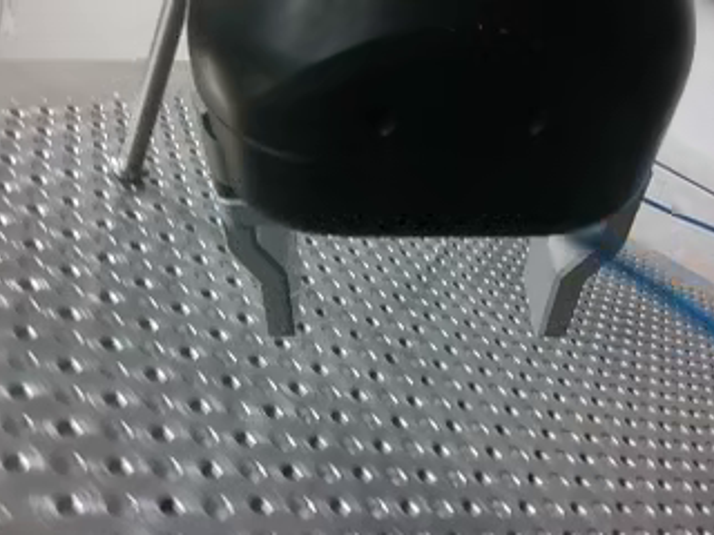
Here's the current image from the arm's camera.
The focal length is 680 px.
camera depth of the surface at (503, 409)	12.6 inches
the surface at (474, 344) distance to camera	14.3 inches
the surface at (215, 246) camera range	13.3 inches
